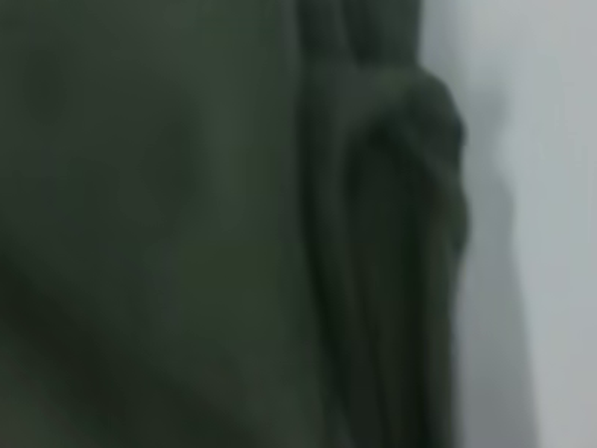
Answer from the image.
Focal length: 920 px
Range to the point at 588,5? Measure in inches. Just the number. 10.3
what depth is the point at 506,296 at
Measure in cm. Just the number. 23.9
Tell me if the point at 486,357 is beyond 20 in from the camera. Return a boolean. False
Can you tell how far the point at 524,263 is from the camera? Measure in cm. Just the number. 24.1
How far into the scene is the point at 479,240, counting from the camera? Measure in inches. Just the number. 9.6
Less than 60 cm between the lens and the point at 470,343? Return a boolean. True
